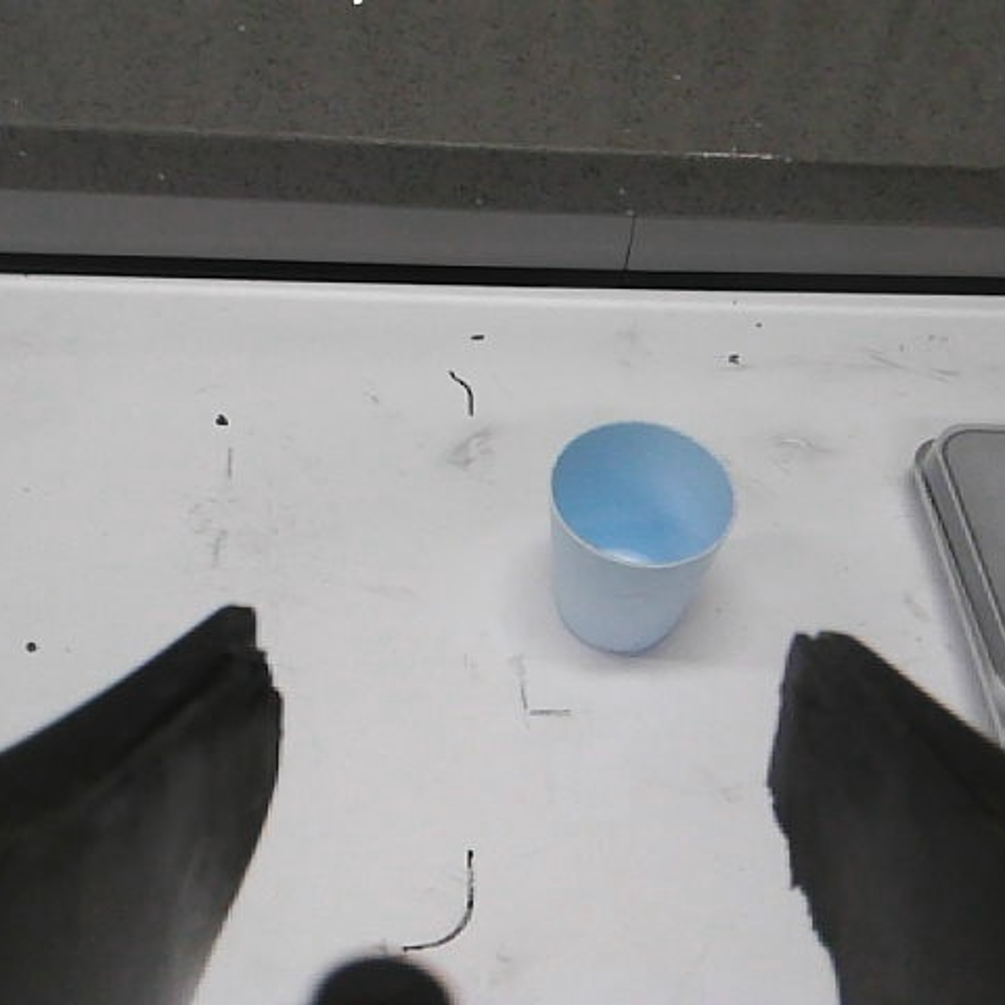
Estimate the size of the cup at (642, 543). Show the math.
Real size ≈ 9.9 cm
Edge pixels: (642, 423), (642, 650)
Apparent size = 650 - 423 = 227 px
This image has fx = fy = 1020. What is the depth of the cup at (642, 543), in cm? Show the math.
Distance = focal length · real size / apparent size = 1020 · 9.9 / 227 = 44.5 cm
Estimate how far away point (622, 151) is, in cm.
54.7
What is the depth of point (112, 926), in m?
0.079
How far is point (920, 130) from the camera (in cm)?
58.0
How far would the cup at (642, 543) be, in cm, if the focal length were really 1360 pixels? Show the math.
Distance = focal length · real size / apparent size = 1360 · 9.9 / 227 = 59.3 cm
